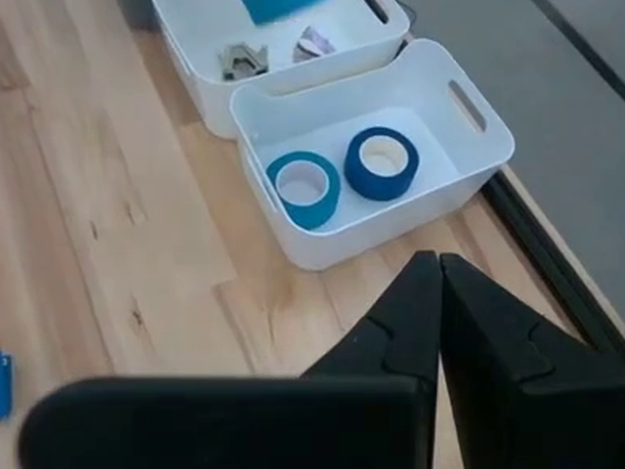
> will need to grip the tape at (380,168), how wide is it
Looks like 0.058 m.
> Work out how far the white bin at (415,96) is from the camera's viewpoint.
Depth: 0.491 m.
